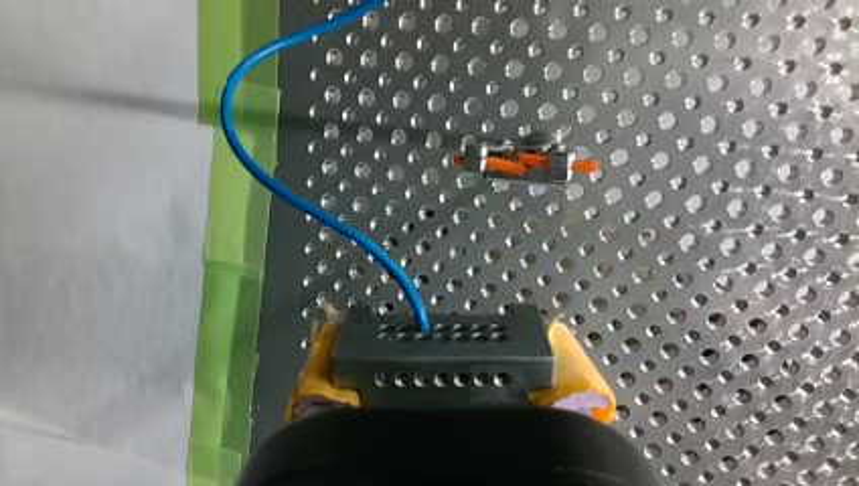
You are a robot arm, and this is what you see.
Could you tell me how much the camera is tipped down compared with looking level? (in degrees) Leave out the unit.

73

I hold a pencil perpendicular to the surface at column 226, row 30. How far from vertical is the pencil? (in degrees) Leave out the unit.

1

